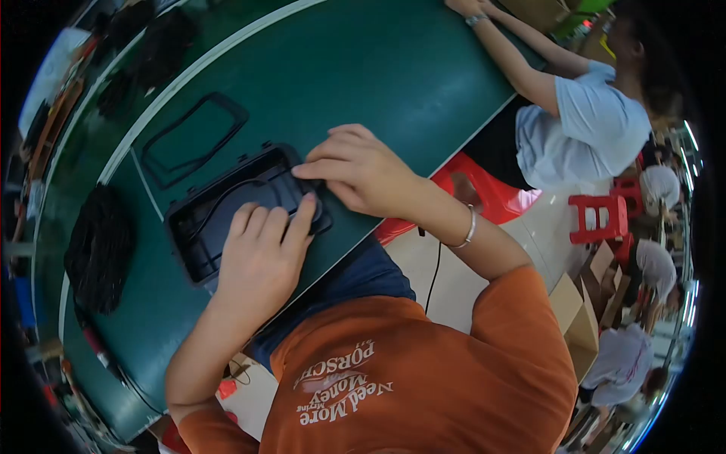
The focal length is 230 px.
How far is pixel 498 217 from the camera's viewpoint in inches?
25.14

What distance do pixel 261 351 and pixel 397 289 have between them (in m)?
0.339

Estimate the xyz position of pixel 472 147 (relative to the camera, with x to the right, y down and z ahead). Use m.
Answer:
(0.345, -0.234, 0.590)

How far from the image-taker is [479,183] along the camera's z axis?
2.176 ft

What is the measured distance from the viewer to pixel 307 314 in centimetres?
43.2

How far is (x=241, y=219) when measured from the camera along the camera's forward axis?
20.2 centimetres

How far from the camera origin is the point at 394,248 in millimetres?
1023

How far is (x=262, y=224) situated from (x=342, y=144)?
0.360ft

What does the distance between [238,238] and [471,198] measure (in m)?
1.100

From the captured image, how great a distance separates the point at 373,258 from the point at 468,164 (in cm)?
43.6

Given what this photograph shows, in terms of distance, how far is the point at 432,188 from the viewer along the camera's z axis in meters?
0.252

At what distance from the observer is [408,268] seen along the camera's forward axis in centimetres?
105.8

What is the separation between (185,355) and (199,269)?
0.367ft

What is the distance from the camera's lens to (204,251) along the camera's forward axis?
0.238 meters

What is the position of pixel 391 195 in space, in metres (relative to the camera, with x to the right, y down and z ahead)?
(0.037, -0.032, 0.231)

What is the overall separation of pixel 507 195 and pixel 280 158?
2.160ft

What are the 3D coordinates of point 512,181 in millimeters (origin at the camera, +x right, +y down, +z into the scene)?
(454, -133, 546)

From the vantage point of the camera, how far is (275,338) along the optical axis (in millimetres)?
422
